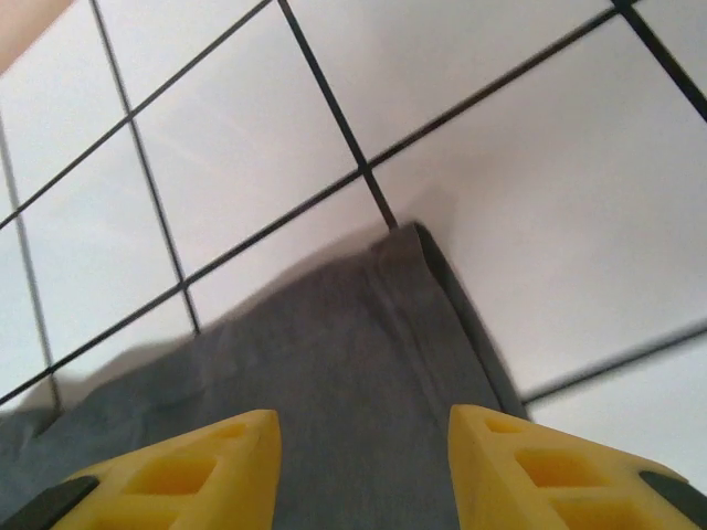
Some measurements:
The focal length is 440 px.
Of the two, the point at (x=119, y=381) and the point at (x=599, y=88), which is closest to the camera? the point at (x=599, y=88)
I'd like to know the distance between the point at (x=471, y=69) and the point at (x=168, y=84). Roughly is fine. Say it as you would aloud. six inches
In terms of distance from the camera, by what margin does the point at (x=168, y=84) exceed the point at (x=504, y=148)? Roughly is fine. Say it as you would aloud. three inches
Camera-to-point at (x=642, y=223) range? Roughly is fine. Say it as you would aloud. five inches
